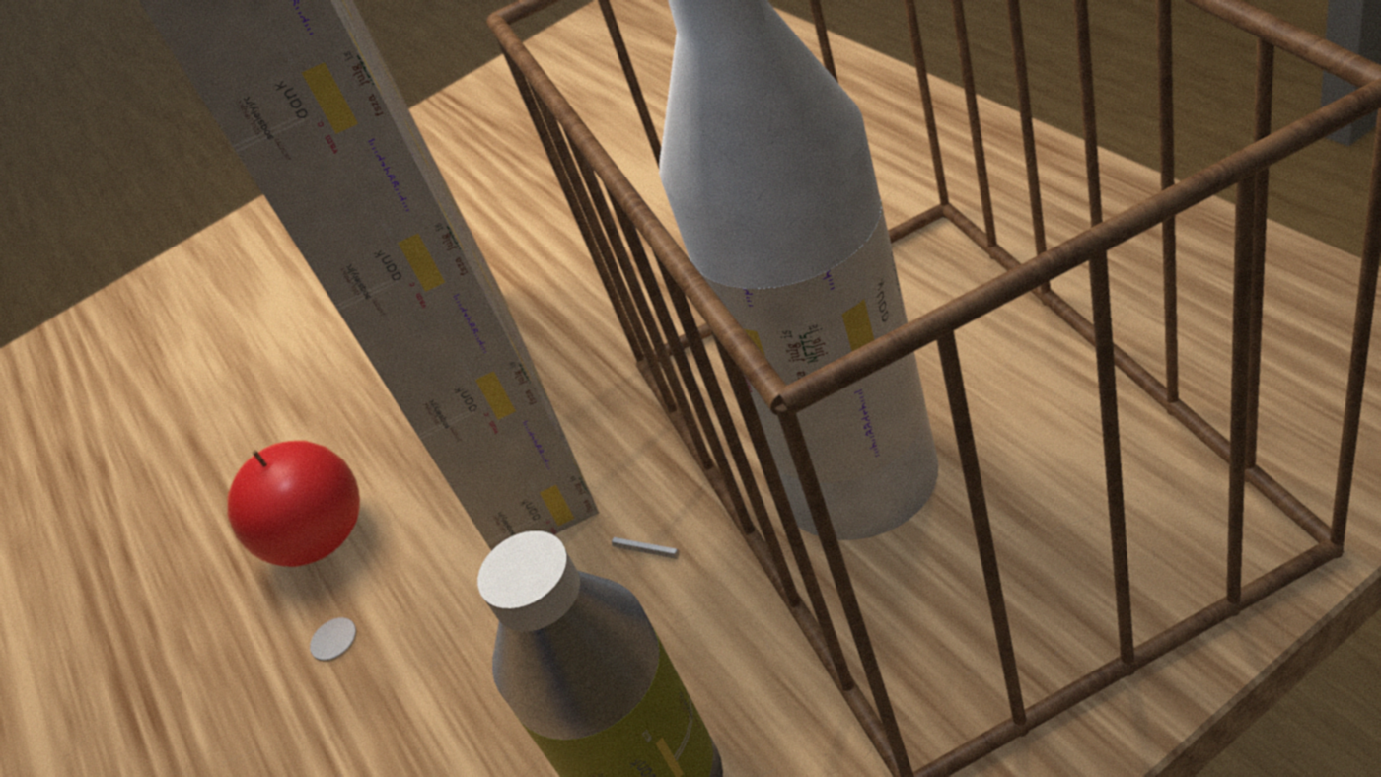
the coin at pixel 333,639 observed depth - 59 cm
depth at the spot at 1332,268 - 58 cm
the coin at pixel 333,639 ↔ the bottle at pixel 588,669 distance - 23 cm
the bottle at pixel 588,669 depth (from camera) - 40 cm
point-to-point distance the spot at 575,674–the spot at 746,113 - 19 cm
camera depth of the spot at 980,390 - 59 cm
